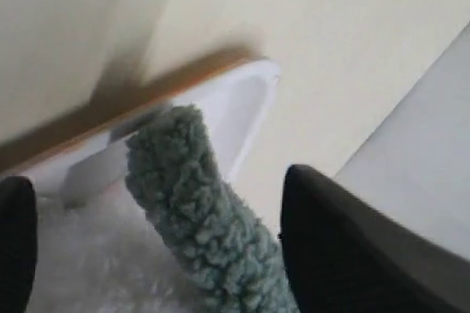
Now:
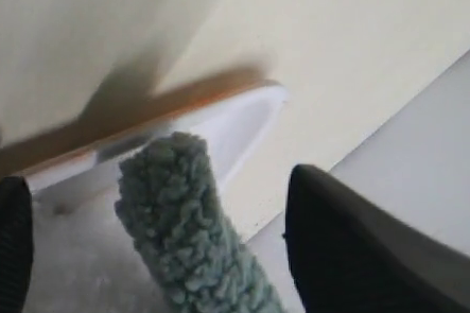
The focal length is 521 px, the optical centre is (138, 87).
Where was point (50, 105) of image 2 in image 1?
[53, 93]
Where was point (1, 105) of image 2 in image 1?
[9, 96]
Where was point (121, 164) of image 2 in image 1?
[128, 140]
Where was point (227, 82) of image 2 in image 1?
[218, 61]
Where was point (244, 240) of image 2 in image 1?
hidden
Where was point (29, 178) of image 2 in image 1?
[42, 161]
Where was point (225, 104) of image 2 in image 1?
[218, 81]
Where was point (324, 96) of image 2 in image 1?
[323, 69]
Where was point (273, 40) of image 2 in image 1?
[255, 18]
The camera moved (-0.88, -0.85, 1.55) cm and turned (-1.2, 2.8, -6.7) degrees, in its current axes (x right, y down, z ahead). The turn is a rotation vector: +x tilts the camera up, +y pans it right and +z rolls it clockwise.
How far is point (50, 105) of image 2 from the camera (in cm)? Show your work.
Match in image 1: (53, 93)
Lens distortion: small
Without the rotation = (53, 93) rotated by (1.2, -2.8, 6.7) degrees = (27, 71)
Shift in y = 71 - 105 = -34 px
Pixels from centre = 71 - 87 = -16 px
Depth = (focal length × move down - pixels from centre × move ahead) / shift = (521 × (-0.85) - (-16) × 1.55) / (-34) = (-442.85 - (-24.8)) / (-34) = -418.05 / (-34) = 12.3 cm
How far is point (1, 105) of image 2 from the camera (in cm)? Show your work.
Match in image 1: (9, 96)
Lens distortion: small
Without the rotation = (9, 96) rotated by (1.2, -2.8, 6.7) degrees = (-18, 68)
Shift in y = 68 - 105 = -37 px
Pixels from centre = 68 - 87 = -19 px
Depth = (focal length × move down - pixels from centre × move ahead) / shift = (521 × (-0.85) - (-19) × 1.55) / (-37) = (-442.85 - (-29.45)) / (-37) = -413.4 / (-37) = 11.2 cm
